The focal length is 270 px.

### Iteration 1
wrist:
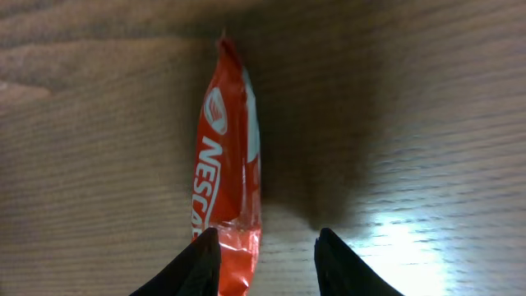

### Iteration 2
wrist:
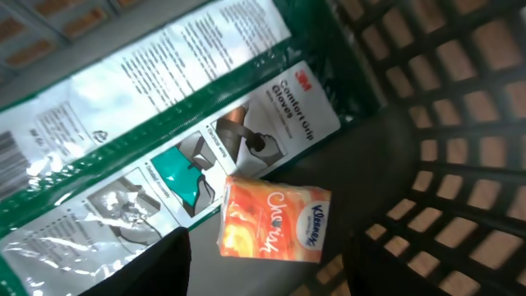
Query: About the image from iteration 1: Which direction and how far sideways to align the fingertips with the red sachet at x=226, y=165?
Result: Left 1.2 centimeters.
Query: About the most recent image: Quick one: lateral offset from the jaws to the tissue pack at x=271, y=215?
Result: Right 0.5 centimeters.
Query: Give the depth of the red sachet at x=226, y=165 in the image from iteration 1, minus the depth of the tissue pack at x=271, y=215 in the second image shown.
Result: -9.0 centimeters.
